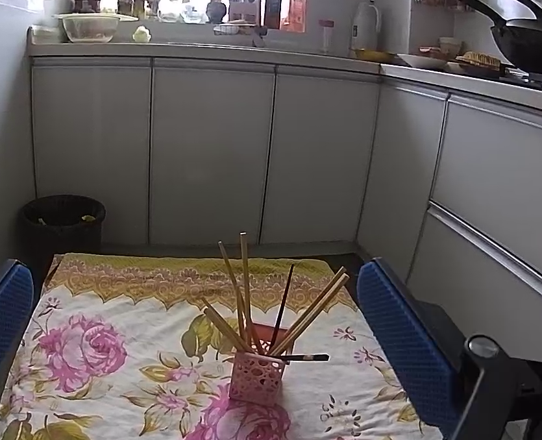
the pink perforated plastic holder at pixel (x=256, y=377) range from camera: 52 cm.
the point at (x=29, y=174) depth from viewpoint: 111 cm.
estimated depth of the point at (x=481, y=137): 92 cm.
the point at (x=289, y=16) distance from lens: 173 cm.
the point at (x=467, y=365) distance from lens: 8 cm.
